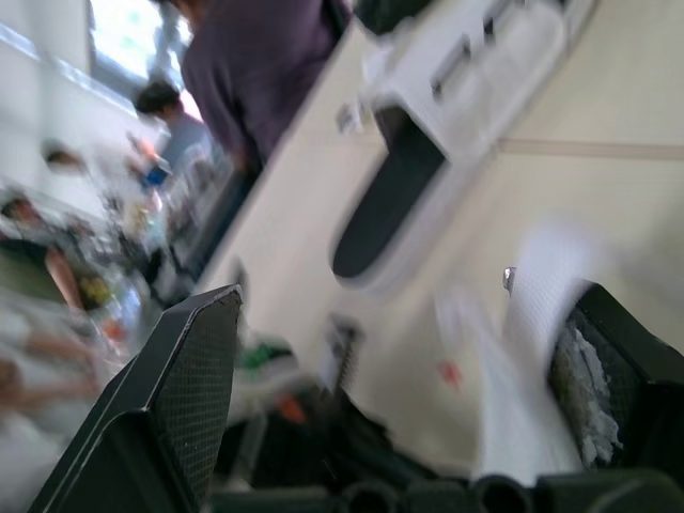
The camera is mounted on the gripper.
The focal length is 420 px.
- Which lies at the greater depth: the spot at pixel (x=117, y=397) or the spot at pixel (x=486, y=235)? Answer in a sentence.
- The spot at pixel (x=486, y=235) is more distant.
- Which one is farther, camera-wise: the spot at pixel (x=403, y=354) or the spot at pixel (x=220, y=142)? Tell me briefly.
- Probably the spot at pixel (x=220, y=142).
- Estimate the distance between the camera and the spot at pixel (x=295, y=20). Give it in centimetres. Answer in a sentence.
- It's about 92.8 cm away.
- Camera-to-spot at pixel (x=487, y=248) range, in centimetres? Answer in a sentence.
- The depth is 22.0 cm.
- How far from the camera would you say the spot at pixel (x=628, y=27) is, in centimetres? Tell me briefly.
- Looks like 21.2 cm.
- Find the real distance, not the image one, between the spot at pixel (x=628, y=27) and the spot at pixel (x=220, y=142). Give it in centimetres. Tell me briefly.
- Roughly 99.0 cm in a straight line.
